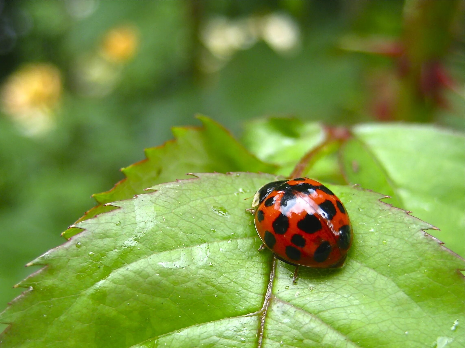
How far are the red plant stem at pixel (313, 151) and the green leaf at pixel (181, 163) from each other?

0.9 cm

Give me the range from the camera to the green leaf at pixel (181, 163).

3.9 cm

